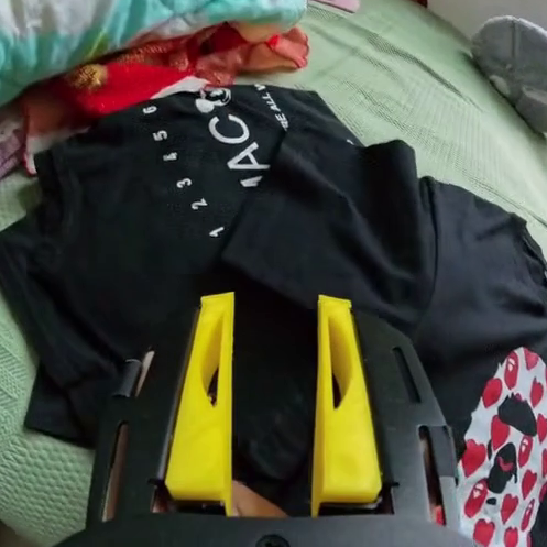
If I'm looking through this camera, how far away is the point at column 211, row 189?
roughly 25.4 centimetres
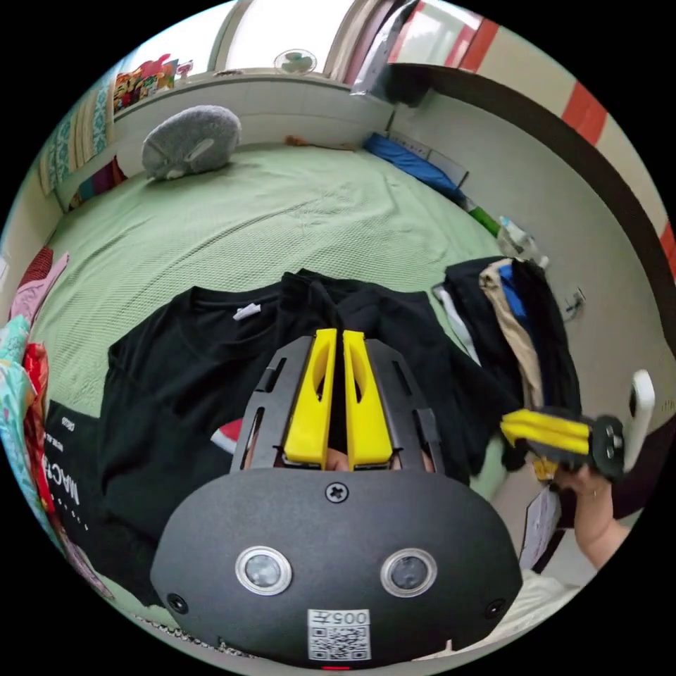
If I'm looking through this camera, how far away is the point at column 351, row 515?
roughly 4.2 centimetres
